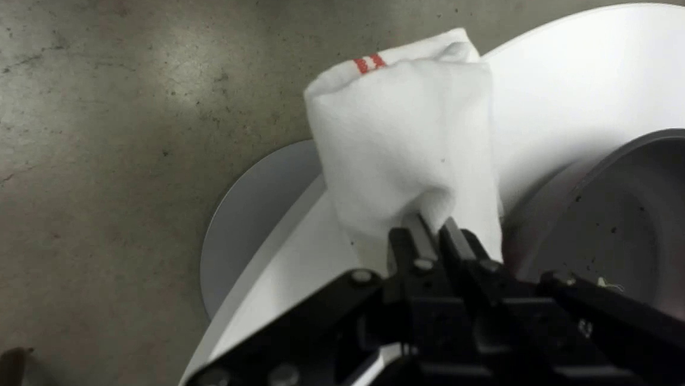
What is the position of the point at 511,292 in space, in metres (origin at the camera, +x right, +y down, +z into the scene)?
(0.045, 0.026, 0.115)

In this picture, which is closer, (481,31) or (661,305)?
(661,305)

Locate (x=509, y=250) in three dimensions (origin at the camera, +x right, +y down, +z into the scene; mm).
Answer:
(101, 34, 263)

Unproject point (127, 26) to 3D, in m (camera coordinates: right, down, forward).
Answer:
(-0.407, -0.314, 0.836)

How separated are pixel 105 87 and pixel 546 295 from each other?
907 mm

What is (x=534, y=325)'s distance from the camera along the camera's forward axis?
9.6 cm

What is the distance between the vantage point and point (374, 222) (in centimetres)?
16.8

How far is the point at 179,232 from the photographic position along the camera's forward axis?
94.8 centimetres

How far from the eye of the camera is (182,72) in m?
0.887

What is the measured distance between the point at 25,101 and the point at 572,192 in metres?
0.899

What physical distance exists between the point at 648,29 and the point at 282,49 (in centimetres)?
74.2

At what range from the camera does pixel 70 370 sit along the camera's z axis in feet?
2.989

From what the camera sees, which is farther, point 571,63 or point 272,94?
point 272,94

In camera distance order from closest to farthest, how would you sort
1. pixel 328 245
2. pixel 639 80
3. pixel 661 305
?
pixel 328 245 → pixel 639 80 → pixel 661 305

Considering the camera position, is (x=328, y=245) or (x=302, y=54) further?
(x=302, y=54)

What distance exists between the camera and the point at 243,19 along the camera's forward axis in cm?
91.5

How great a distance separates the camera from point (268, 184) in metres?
1.003

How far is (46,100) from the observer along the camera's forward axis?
0.804m

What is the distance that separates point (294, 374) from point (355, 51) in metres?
1.011

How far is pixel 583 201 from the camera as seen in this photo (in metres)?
0.337

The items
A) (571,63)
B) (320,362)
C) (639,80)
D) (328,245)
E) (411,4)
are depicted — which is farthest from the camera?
(411,4)

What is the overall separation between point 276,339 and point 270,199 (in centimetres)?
92.8

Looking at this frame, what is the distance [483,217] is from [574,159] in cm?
18.4
